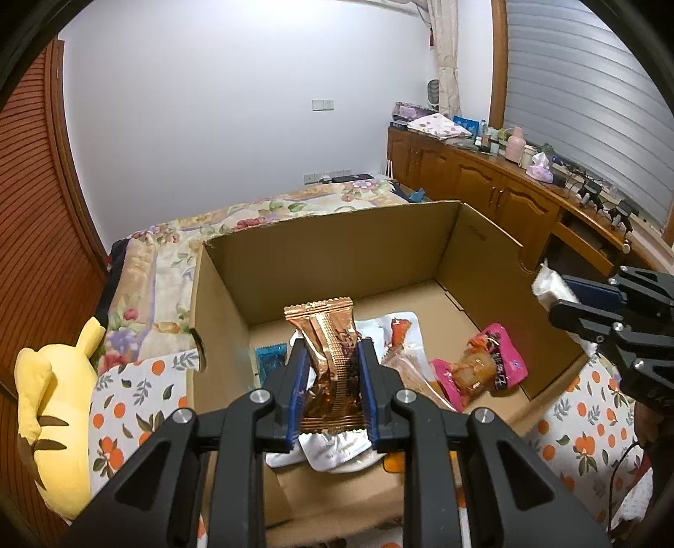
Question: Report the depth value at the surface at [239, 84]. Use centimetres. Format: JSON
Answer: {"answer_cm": 127.5}

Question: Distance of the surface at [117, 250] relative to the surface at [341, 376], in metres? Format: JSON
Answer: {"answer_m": 1.089}

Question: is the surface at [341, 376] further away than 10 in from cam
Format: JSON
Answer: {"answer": false}

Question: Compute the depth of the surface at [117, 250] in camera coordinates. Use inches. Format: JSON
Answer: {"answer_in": 29.6}

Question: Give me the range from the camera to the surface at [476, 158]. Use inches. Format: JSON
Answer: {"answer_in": 48.6}

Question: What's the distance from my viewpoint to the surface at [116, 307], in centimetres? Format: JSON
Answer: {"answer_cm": 52.8}

